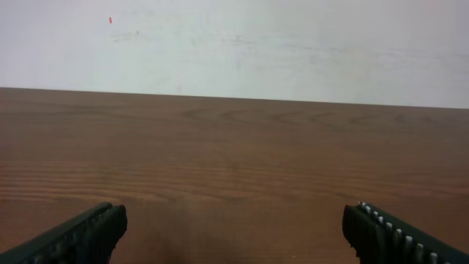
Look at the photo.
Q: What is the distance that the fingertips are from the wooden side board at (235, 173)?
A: My estimate: 11.3 in.
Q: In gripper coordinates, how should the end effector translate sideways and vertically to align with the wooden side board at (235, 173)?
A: Shift 0.1 in to the left and 6.1 in down.
